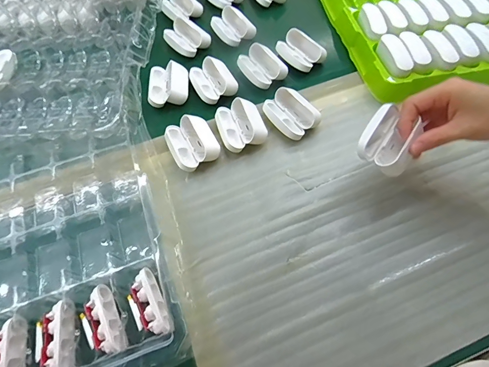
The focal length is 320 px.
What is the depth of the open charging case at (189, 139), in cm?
38.1
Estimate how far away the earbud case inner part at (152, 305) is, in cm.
29.9
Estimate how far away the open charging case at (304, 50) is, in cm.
45.6
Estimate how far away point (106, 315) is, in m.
0.282
